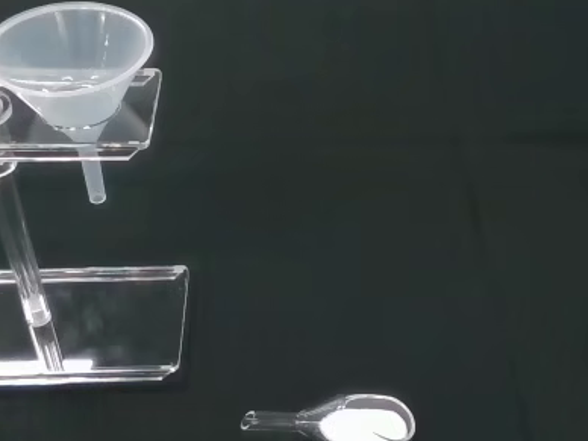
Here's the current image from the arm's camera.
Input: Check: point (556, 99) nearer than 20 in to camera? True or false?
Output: False.
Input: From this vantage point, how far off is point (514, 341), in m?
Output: Around 0.633 m.
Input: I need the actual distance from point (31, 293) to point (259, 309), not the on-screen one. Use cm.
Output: Around 15.4 cm.
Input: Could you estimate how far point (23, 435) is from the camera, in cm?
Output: Around 58.6 cm.
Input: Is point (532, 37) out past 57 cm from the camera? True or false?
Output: True.
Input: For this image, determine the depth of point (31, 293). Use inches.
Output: Around 24.5 in.
